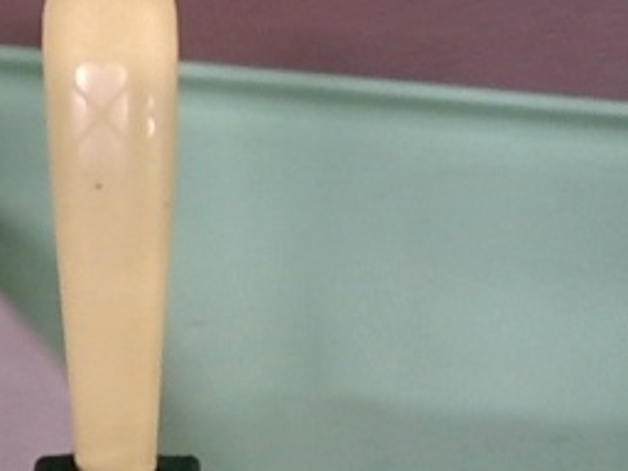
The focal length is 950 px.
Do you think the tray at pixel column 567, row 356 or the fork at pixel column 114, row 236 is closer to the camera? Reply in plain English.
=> Between the fork at pixel column 114, row 236 and the tray at pixel column 567, row 356, the nearer to the camera turns out to be the fork.
